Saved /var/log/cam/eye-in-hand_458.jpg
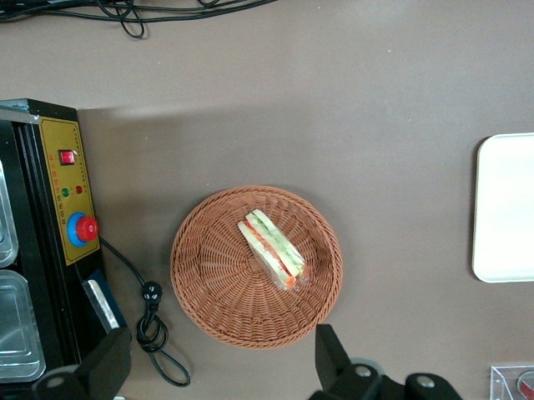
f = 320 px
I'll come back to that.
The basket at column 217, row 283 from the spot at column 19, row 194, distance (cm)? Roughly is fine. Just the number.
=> 34
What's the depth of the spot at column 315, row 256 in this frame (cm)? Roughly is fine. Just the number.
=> 58
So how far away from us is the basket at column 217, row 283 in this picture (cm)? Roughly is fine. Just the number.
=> 60
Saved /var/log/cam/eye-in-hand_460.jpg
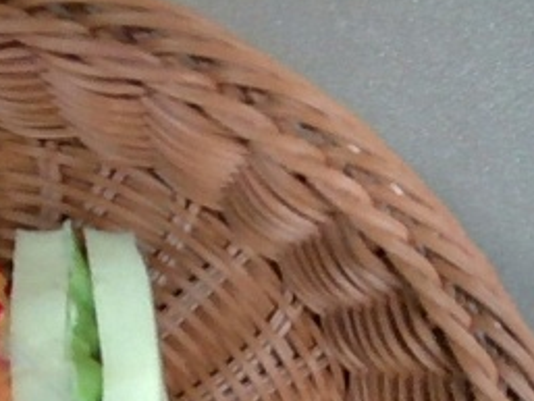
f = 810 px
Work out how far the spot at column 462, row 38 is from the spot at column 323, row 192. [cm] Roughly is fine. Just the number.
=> 7
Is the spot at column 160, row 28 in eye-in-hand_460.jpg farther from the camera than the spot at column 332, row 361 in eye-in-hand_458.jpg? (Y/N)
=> Y
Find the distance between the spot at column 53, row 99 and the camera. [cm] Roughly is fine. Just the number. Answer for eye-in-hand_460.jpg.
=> 17
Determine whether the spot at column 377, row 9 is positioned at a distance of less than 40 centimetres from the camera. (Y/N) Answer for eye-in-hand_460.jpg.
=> Y
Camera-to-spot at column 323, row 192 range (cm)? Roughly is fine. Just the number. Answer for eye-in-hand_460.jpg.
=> 16
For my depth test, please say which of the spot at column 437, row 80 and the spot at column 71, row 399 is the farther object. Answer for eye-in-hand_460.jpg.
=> spot at column 437, row 80
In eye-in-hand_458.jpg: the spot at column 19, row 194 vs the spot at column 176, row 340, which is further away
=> spot at column 176, row 340
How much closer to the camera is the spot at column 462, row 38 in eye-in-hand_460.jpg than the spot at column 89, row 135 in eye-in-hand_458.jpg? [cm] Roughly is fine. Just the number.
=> 38
